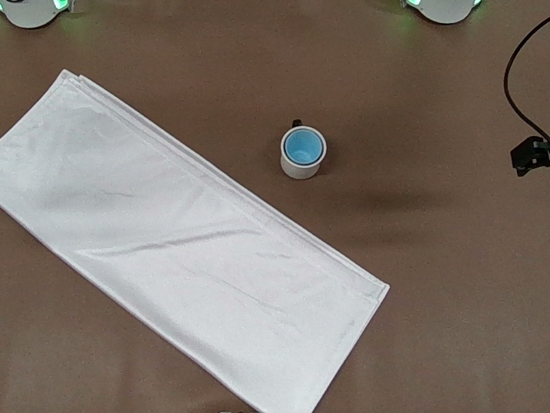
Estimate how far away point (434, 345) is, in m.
0.995
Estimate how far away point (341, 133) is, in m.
1.155
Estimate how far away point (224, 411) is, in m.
0.954
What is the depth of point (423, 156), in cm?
113.5
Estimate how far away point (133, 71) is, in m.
1.229
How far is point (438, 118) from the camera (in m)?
1.166
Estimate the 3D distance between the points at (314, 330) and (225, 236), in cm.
26.2
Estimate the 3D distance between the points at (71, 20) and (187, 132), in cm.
43.5
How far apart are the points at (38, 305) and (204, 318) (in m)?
0.344
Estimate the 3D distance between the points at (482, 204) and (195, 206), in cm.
62.4
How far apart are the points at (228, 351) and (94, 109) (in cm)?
62.1
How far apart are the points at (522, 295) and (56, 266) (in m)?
0.961
